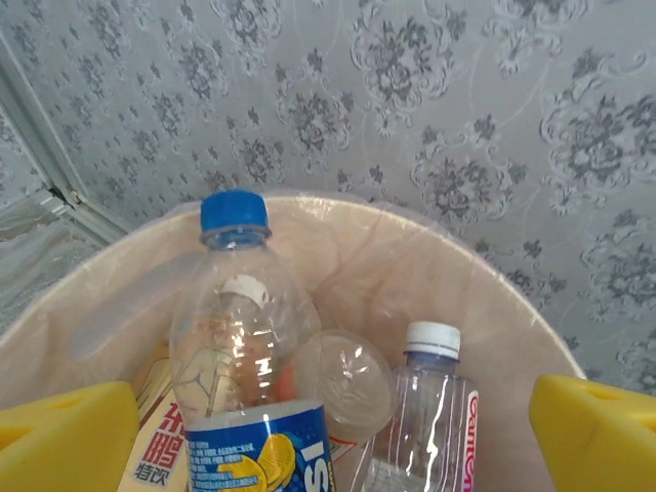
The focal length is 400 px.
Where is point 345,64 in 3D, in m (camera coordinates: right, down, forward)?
(0.010, -0.112, 0.246)

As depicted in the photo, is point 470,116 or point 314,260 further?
point 314,260

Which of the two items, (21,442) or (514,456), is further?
(514,456)

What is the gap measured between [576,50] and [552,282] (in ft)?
0.475

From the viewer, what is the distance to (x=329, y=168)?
31.2cm

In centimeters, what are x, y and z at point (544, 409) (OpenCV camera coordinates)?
(4.8, 3.6, 8.8)

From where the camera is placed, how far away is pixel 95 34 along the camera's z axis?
0.375 m

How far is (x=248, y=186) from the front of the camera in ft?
1.292

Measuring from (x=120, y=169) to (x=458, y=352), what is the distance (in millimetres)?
503

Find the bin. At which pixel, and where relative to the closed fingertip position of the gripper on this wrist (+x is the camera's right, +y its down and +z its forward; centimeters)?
(451,255), offset (6.5, -3.0, 12.3)

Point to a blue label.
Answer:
(258, 451)

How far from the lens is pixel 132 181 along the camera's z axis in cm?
54.7

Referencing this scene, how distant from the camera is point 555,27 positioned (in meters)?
0.175

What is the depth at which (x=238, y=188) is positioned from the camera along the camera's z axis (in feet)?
1.331

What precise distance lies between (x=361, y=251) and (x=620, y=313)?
16.7 centimetres

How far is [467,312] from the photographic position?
22.6 centimetres

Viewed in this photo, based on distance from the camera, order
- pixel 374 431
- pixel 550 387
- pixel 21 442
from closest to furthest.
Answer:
pixel 21 442
pixel 550 387
pixel 374 431

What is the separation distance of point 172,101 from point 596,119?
13.40 inches

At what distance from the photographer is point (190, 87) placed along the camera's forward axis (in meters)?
0.347
